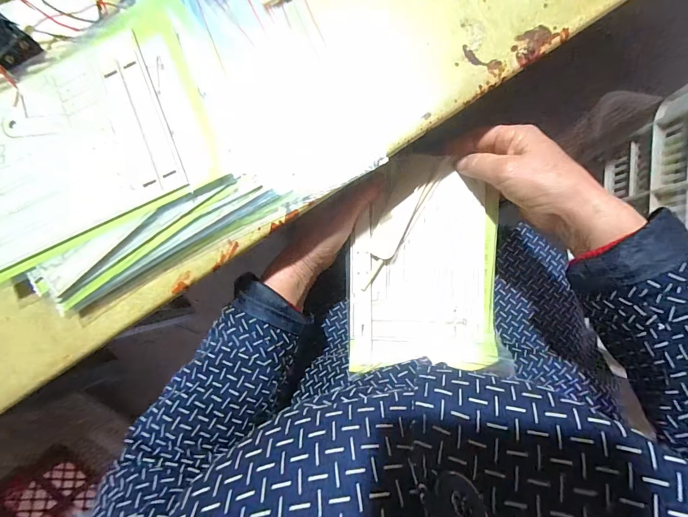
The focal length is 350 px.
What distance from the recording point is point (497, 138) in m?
0.308

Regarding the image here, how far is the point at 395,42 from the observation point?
0.893 ft

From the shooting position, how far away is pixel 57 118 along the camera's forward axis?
0.269 m

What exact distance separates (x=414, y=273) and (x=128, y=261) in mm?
248

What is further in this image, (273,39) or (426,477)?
(273,39)

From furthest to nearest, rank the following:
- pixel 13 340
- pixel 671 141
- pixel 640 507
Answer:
pixel 671 141, pixel 13 340, pixel 640 507

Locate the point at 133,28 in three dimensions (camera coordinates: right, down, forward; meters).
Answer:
(-0.159, -0.174, 0.268)

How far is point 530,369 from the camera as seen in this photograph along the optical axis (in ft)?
1.138

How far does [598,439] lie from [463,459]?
60mm

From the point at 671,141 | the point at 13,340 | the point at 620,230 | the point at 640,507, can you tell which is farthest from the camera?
the point at 671,141

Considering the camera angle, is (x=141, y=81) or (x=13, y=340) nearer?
(x=141, y=81)

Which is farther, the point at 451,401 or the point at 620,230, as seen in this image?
the point at 620,230

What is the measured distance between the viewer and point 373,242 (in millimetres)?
346

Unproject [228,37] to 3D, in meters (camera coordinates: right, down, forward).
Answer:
(-0.087, -0.166, 0.266)

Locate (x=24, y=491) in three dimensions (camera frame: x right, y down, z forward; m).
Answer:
(-0.549, 0.400, 0.607)

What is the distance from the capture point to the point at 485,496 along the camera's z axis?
0.156 meters

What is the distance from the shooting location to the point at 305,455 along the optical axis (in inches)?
6.68

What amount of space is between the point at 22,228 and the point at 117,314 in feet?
0.310

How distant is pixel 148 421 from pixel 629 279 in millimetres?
387

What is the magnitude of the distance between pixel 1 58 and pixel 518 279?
0.519m

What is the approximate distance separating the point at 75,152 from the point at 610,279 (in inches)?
15.94

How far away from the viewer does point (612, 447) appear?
155 mm

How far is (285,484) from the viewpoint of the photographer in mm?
160
